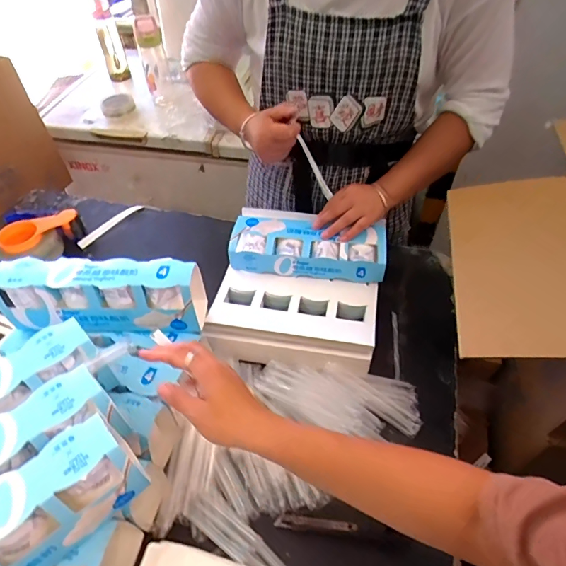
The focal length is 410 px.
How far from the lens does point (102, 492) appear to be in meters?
0.403

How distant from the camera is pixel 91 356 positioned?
485mm

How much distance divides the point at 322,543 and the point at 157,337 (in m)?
0.336

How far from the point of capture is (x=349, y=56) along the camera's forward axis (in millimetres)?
602

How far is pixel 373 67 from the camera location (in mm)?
605

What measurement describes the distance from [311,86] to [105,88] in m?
0.975

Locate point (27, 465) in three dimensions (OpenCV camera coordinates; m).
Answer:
(-0.239, 0.170, 0.383)

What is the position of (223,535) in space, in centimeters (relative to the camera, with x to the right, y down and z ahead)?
(-7.0, 30.0, 48.7)

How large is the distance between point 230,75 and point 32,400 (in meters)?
0.611

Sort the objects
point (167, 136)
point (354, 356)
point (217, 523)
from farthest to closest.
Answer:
point (167, 136), point (354, 356), point (217, 523)

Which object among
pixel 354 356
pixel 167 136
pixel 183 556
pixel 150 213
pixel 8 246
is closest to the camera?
pixel 183 556

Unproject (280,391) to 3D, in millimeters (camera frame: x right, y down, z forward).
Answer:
(-4, 159, 602)

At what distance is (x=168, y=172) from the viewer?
1.224 m

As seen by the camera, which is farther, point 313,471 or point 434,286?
point 434,286

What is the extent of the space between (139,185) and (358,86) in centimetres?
87.6

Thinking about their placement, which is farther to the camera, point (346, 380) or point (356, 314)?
point (356, 314)

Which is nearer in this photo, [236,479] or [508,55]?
[236,479]

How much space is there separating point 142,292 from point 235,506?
0.296 meters

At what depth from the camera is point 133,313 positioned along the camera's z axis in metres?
0.563

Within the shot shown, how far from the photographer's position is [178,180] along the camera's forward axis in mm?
1241

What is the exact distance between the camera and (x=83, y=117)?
119.9cm

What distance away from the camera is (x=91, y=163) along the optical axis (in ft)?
4.120

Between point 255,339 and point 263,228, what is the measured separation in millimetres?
208
